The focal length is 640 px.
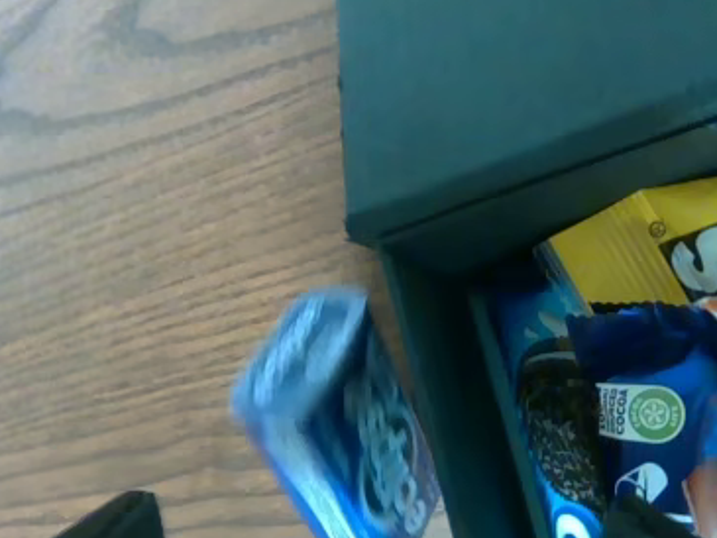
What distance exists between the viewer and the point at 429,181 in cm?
12.7

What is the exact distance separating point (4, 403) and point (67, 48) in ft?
0.505

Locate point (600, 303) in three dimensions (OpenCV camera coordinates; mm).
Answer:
(54, 8, 140)

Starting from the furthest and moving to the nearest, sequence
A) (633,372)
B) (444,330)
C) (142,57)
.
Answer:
(142,57) > (444,330) > (633,372)

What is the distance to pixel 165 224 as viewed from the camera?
0.817 ft

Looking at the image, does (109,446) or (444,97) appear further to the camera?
(109,446)

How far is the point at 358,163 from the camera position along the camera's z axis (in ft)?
0.454

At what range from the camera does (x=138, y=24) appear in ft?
0.876

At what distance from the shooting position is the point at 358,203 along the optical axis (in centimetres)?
13.2

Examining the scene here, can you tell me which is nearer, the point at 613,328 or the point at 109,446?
the point at 613,328

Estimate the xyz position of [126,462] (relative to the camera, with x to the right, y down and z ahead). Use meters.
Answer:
(-0.089, 0.074, 0.243)

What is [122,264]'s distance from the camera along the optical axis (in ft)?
0.836

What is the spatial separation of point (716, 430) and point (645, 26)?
0.077 metres

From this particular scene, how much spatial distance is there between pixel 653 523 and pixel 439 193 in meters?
0.071

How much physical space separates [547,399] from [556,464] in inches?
0.60

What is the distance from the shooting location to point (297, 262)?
226 mm

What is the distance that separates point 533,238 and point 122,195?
6.90 inches

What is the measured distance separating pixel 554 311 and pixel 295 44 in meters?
0.147

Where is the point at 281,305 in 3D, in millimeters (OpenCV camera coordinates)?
(-27, 13, 226)

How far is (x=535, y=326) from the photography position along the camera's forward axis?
5.83 inches

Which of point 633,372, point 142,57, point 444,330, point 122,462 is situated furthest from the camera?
point 142,57

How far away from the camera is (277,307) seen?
22.6cm

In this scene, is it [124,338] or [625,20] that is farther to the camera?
[124,338]
